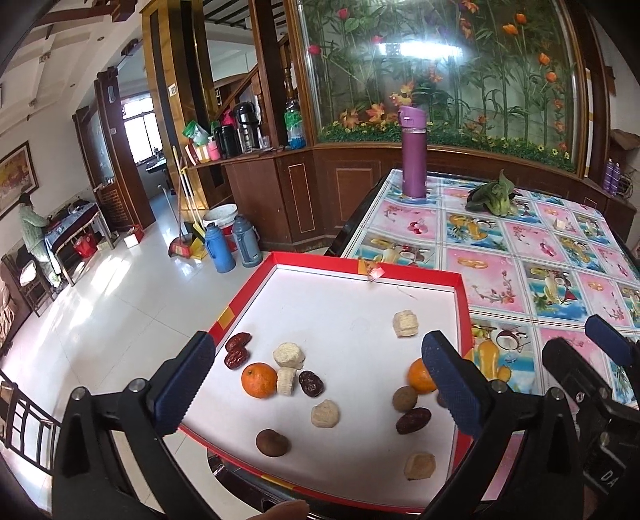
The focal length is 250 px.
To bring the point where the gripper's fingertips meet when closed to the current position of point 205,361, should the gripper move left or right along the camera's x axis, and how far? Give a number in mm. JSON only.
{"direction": "left", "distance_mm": 48}

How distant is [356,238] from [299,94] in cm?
127.8

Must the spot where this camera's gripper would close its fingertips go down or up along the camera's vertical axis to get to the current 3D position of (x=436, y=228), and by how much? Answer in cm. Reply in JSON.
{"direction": "up", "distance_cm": 10.3}

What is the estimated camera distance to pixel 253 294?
31.0 centimetres

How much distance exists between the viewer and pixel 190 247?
6.412 feet

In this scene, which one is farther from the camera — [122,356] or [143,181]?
[143,181]

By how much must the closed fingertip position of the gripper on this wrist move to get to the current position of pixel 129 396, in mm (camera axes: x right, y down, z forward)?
(-60, 8, -78)

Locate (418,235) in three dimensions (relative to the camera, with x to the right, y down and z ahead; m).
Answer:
(0.182, -0.050, 0.417)

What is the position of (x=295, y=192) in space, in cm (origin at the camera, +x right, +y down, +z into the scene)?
(-14.1, -45.8, 152.8)

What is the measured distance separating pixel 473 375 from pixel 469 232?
42.5 centimetres

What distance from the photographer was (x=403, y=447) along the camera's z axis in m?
0.15

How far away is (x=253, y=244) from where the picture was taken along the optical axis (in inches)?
64.90

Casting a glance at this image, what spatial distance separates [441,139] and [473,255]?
1143 millimetres

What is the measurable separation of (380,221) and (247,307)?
0.960 feet

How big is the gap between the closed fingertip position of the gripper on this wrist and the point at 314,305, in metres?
0.16

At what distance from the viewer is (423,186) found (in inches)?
21.20

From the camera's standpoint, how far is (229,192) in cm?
206.3

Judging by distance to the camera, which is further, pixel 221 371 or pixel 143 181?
pixel 143 181

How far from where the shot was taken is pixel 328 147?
1336mm

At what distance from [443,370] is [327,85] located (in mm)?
1573

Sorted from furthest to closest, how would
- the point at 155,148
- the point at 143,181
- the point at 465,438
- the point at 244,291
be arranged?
the point at 155,148 > the point at 143,181 > the point at 244,291 > the point at 465,438

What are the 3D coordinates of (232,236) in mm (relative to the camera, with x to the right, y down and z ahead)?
(-606, -196, 1671)

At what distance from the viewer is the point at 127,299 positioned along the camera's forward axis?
5.133 feet

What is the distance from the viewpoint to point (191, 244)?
1.98 metres

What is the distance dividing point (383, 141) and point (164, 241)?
2357 millimetres

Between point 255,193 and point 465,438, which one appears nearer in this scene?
point 465,438

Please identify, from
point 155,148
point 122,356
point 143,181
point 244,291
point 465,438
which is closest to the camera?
point 465,438
